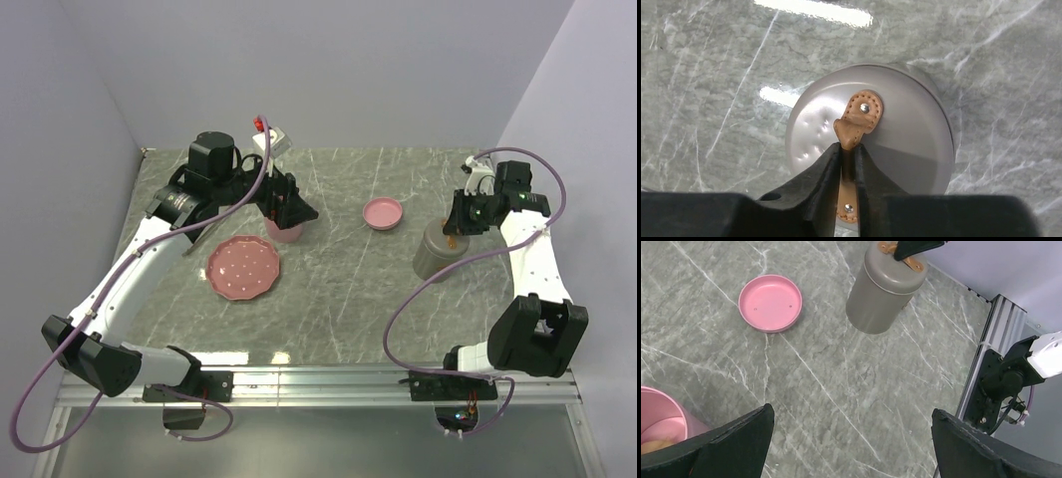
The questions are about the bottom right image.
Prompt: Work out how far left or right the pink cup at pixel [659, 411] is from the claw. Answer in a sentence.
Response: In the left-right direction, the pink cup at pixel [659, 411] is displaced from the claw by 26.5 cm to the left.

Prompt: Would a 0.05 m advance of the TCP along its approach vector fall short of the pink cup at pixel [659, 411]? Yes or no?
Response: yes

